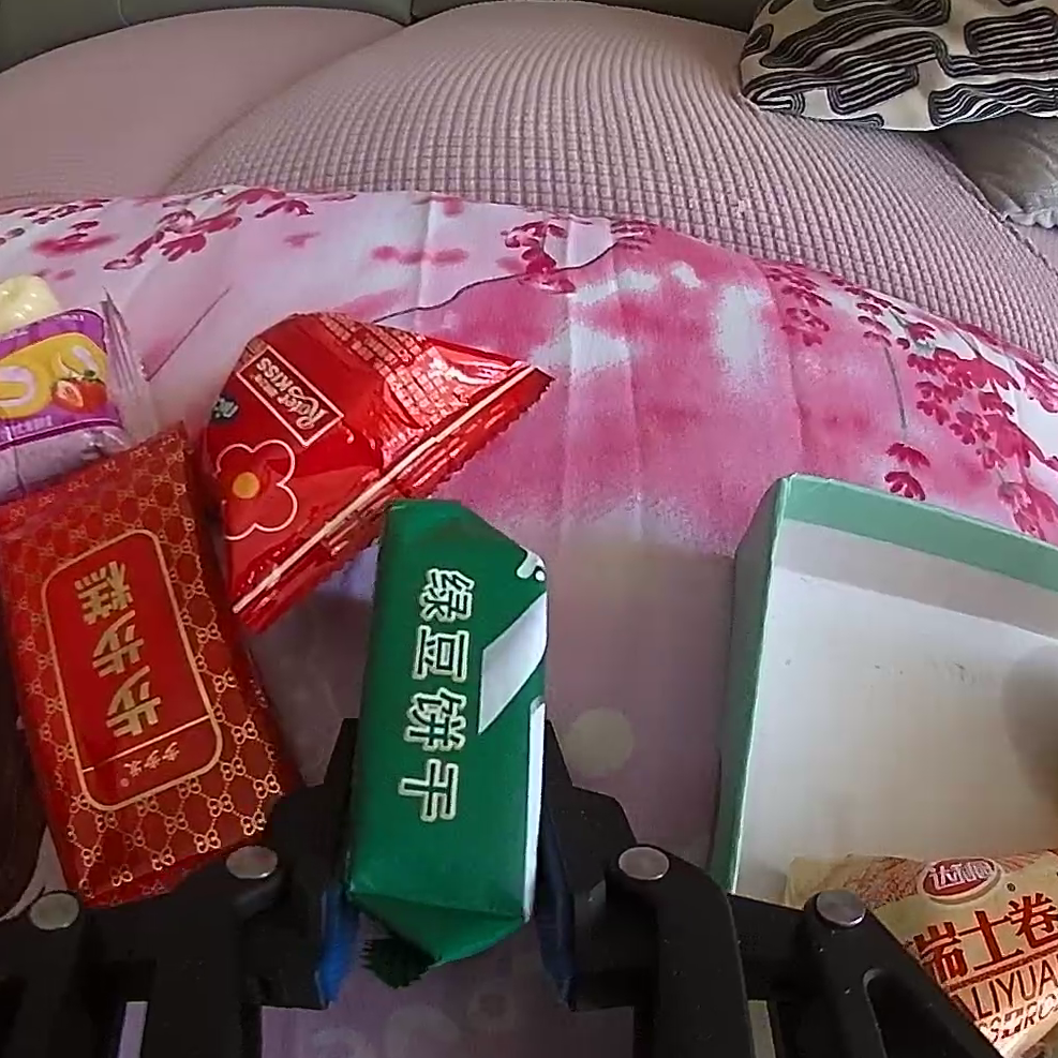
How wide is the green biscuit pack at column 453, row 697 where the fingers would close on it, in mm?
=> Looks like 25 mm.
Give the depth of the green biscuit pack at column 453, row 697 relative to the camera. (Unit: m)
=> Maybe 0.090 m.
